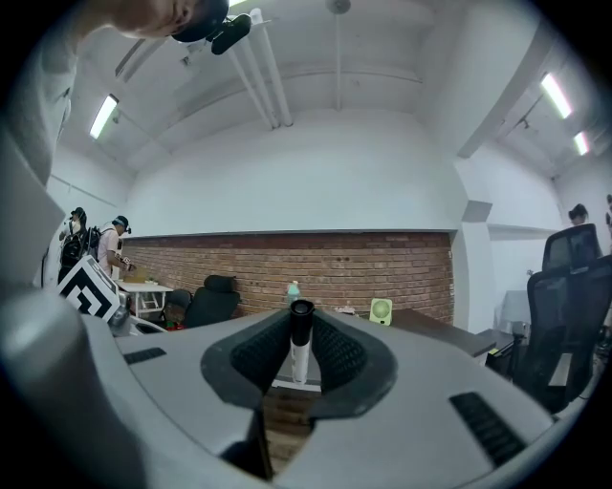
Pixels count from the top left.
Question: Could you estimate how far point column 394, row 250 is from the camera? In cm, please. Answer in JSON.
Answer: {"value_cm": 115.4}

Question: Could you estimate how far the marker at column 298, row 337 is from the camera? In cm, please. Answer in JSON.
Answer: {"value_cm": 10.5}

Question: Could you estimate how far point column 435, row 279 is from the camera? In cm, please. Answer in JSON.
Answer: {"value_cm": 102.9}

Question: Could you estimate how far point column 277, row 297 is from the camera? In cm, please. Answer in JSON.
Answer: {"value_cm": 122.6}

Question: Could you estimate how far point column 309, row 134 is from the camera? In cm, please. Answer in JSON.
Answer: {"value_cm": 141.1}

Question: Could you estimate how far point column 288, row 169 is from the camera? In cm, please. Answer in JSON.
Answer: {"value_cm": 133.8}

